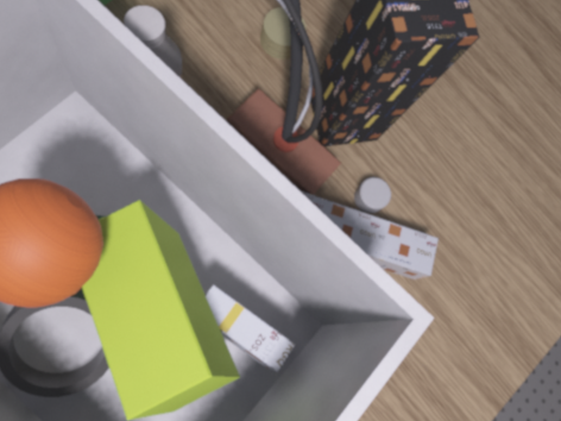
**Question:** closer to camera: the spot at pixel x=360, y=134 or the box located at x=249, y=331?
**Answer:** the box located at x=249, y=331

**Question:** Which one is less deep in the scene, the spot at pixel x=480, y=180 or the block located at x=153, y=316?
**Answer:** the block located at x=153, y=316

**Question:** In this picture, how far from the camera is the cylinder located at x=277, y=33?
**Answer:** 0.567 m

**Question:** Judging from the image, how far is the spot at pixel x=360, y=134 from the box located at x=249, y=331?
**Answer:** 0.255 m

**Question:** The spot at pixel x=45, y=121 — depth?
**Answer:** 0.520 m

**Question:** depth check: the spot at pixel x=540, y=338 vs the spot at pixel x=247, y=171, which is farther
**Answer:** the spot at pixel x=540, y=338

